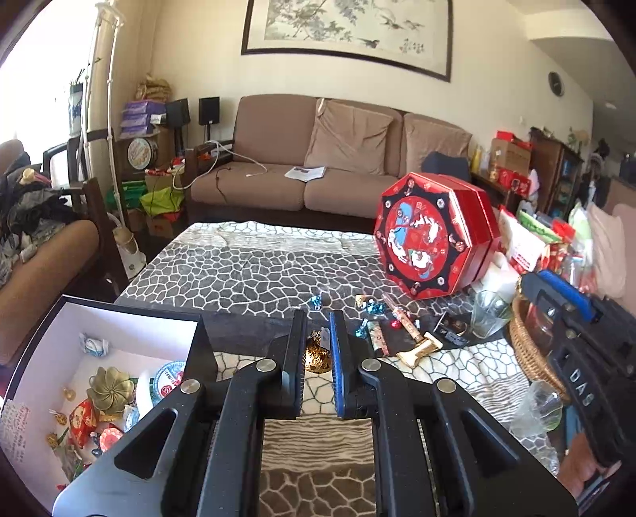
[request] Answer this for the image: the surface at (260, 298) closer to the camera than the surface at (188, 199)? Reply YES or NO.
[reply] YES.
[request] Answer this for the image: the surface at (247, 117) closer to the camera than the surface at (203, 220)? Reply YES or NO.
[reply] NO.
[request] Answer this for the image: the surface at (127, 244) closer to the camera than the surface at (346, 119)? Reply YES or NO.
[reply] YES.
